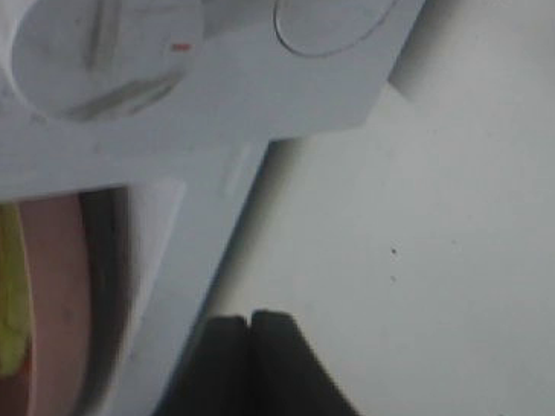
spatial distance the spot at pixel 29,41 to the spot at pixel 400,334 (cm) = 16.2
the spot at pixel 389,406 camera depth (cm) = 25.8
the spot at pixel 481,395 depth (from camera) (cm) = 22.3
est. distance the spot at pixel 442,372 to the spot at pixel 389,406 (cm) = 3.1
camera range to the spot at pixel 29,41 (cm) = 12.7
